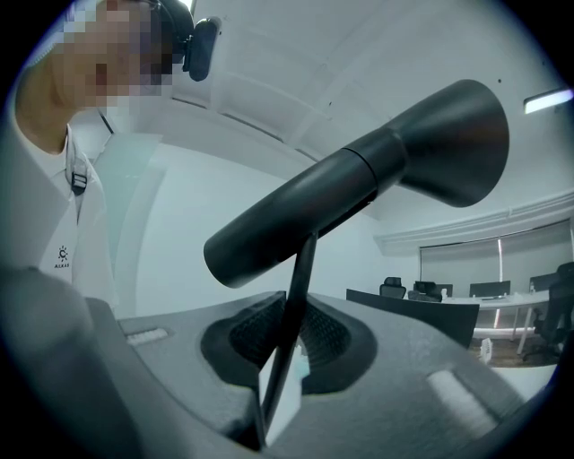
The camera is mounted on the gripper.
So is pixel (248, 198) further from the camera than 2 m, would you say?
No.
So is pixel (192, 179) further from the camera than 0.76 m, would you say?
Yes.
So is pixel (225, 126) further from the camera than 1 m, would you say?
Yes.
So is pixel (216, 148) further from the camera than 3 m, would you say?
No.
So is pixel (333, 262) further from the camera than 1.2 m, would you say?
Yes.
